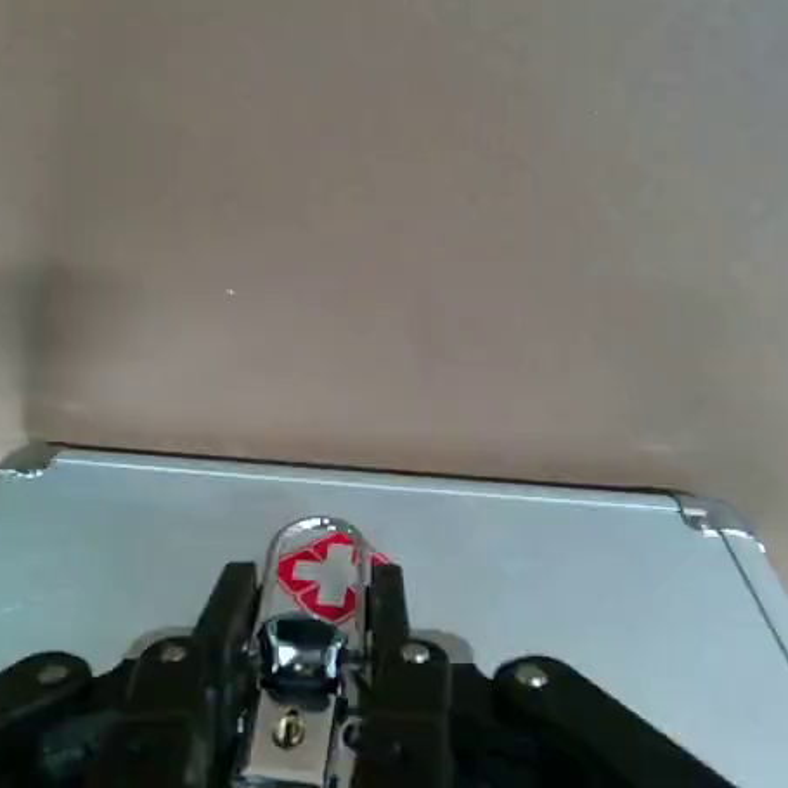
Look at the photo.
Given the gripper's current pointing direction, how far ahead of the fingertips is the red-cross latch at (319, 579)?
Approximately 0.3 in.
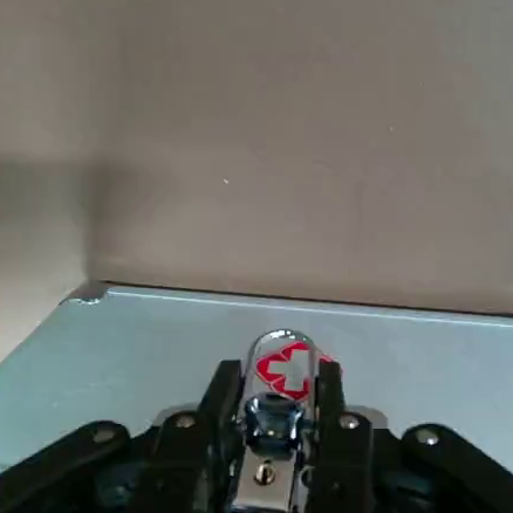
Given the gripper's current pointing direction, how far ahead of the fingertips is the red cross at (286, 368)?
Approximately 0.4 in.
